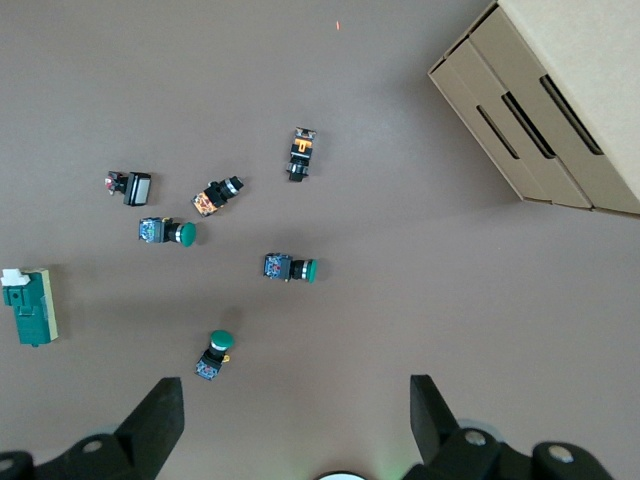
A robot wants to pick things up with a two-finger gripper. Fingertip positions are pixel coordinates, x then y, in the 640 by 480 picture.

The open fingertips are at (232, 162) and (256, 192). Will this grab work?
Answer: No

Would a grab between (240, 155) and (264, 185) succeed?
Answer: No

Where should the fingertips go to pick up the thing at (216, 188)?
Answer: [[208, 179], [232, 207]]

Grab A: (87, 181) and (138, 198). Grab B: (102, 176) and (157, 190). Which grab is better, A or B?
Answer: B

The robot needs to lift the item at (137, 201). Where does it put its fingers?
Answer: [[126, 165], [133, 212]]

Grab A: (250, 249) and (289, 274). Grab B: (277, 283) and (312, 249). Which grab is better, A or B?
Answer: B

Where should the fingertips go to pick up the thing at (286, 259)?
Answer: [[288, 283], [293, 248]]

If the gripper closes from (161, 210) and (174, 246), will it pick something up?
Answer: Yes

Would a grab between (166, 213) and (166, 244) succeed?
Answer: Yes

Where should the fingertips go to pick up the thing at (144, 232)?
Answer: [[169, 246], [171, 212]]

